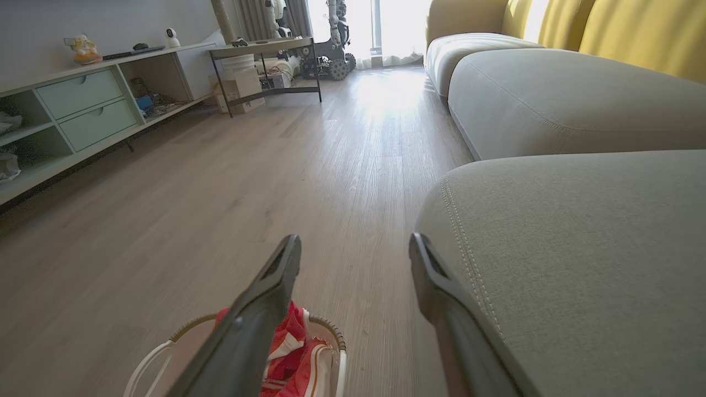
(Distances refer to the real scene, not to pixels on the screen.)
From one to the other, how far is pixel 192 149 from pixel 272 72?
1403mm

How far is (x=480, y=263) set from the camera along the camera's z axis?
277 millimetres

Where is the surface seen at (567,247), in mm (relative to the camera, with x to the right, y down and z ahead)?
(201, 46, 252)

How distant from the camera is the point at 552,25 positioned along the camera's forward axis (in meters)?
1.482

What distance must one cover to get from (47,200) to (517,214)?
6.503 ft

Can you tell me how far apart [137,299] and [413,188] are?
92.6cm

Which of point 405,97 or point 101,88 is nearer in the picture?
point 101,88

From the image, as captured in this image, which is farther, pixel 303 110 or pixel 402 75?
pixel 402 75

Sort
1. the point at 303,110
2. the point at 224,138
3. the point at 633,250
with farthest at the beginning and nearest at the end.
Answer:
1. the point at 303,110
2. the point at 224,138
3. the point at 633,250

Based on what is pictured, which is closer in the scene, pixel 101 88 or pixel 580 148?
pixel 580 148

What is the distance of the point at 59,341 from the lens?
0.636 metres

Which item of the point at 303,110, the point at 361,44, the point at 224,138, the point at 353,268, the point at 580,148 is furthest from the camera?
the point at 361,44

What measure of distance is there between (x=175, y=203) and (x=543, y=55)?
1.571 meters

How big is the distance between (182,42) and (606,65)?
9.334ft

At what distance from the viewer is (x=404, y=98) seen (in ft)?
6.973

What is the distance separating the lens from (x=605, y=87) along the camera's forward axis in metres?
0.640

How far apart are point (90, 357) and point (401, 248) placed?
78.3 centimetres

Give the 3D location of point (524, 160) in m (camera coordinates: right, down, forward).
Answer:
(0.262, -0.057, 0.413)

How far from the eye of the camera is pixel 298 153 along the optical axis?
1442 millimetres

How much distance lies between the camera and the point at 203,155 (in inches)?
61.91

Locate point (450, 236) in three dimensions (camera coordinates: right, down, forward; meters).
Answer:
(0.122, 0.047, 0.339)

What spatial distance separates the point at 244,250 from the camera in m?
0.847

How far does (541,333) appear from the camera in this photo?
0.675 feet
